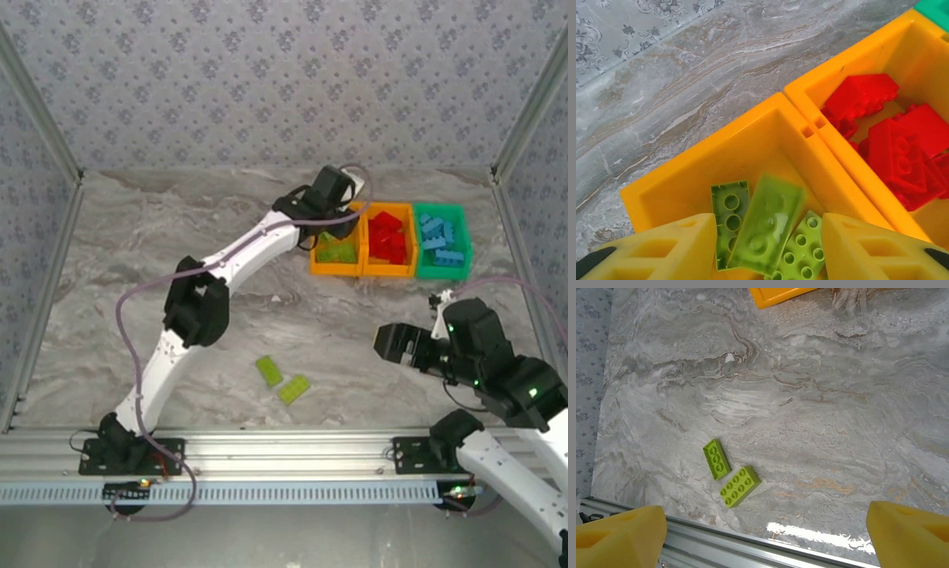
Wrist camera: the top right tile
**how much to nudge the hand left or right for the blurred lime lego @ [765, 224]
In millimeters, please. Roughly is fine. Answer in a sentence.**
The sideways correction needed to align the end effector with the blurred lime lego @ [765, 224] is 2 mm to the left.

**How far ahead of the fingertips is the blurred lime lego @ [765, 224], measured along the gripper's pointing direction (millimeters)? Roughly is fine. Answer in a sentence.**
Only counting the approach direction, the blurred lime lego @ [765, 224] is forward of the fingertip plane by 60 mm.

